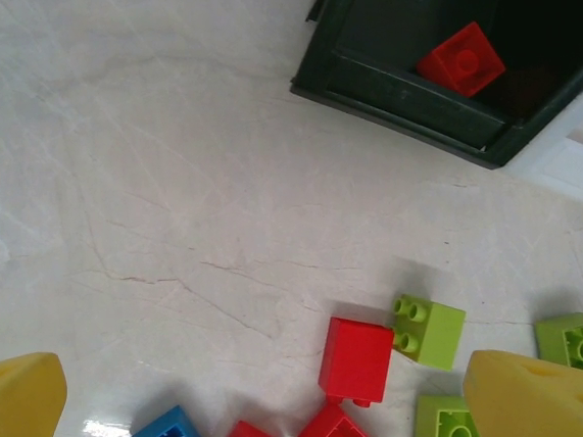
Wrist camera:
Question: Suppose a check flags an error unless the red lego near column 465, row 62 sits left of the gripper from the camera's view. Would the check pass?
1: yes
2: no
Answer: 2

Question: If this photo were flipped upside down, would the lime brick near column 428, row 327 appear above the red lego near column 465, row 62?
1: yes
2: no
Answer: 1

